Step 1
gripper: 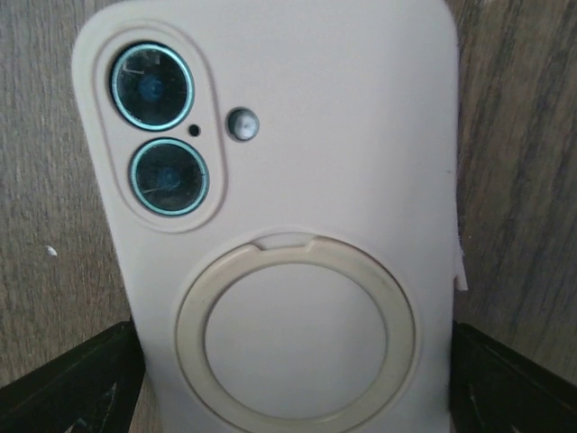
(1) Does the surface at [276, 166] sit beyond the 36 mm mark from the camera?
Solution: yes
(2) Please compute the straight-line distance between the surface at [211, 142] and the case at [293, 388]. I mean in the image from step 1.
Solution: 59 mm
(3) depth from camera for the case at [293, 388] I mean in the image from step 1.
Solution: 83 mm
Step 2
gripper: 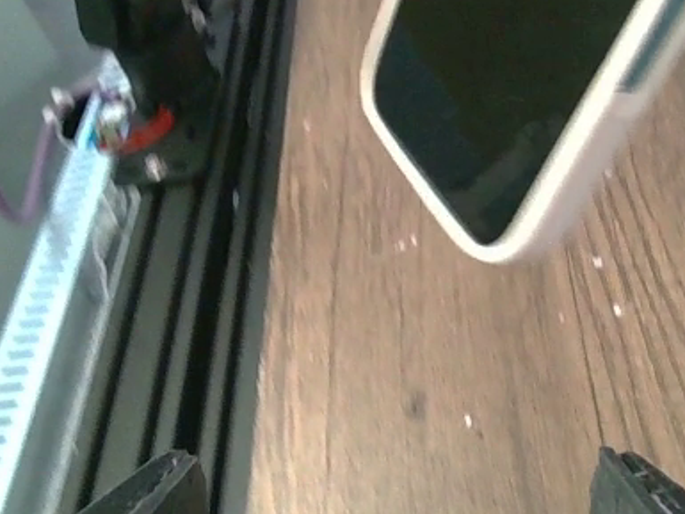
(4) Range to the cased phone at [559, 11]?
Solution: 120 mm
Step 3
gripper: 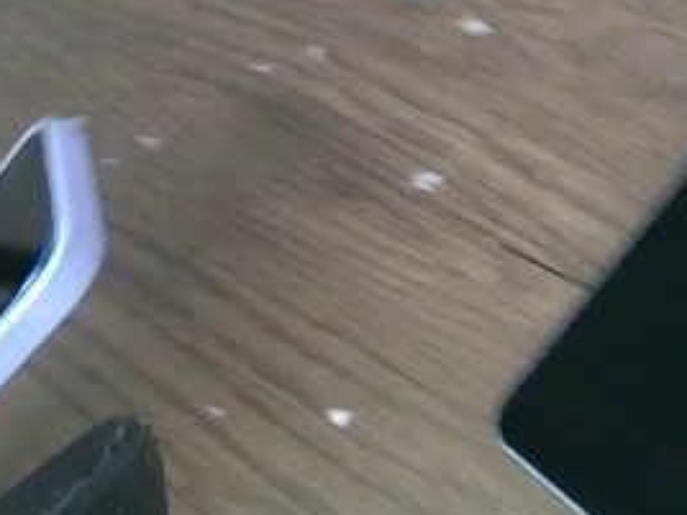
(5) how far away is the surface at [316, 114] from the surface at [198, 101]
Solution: 52 mm
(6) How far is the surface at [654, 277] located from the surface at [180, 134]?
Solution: 191 mm
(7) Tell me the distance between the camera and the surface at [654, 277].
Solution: 306 mm
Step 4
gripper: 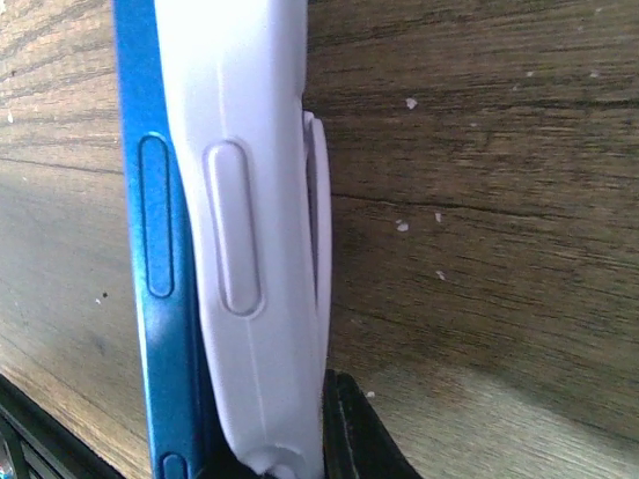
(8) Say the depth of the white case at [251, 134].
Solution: 43 mm
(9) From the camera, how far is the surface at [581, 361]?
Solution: 89 mm
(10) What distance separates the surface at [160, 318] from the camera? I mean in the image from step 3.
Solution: 366 mm
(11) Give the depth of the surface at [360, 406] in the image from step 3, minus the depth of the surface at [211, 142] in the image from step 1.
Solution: 260 mm
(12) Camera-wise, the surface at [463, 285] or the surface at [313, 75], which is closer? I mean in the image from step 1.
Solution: the surface at [313, 75]
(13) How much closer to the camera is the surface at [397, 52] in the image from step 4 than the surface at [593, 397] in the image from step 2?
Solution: 249 mm
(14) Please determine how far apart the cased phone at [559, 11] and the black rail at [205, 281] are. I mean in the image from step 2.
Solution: 355 mm
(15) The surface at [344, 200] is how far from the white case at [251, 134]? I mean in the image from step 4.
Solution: 70 mm
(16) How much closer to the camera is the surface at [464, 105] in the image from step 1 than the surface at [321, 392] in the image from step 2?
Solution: 300 mm
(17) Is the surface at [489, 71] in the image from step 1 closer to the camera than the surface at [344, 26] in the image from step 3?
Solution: yes
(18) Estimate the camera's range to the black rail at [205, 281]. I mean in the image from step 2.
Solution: 447 mm
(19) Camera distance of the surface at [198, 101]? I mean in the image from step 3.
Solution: 400 mm
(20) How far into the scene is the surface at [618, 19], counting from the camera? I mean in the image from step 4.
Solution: 72 mm
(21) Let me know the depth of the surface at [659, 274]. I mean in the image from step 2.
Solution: 375 mm
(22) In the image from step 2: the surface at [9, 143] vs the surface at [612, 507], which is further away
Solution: the surface at [9, 143]
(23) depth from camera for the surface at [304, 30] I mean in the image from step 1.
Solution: 64 mm
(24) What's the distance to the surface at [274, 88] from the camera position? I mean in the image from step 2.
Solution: 554 mm
